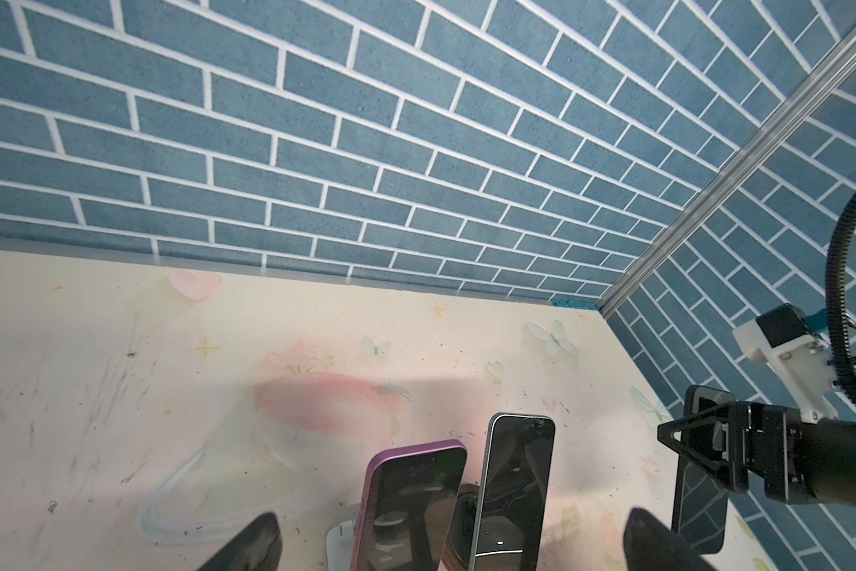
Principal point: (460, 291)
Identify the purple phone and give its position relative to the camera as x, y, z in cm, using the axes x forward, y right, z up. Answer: [22.2, -2.5, -9.4]
